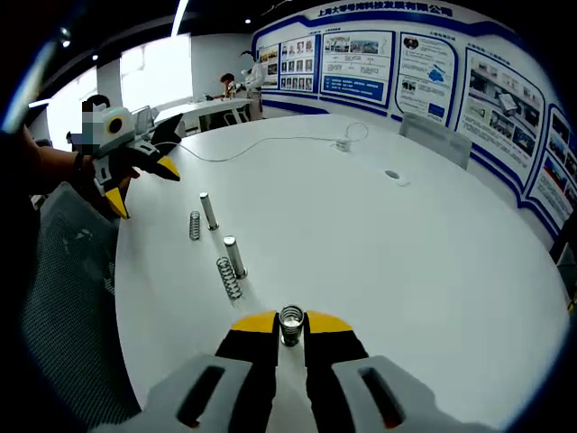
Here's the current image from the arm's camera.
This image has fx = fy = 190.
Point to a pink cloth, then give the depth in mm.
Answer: no pink cloth visible
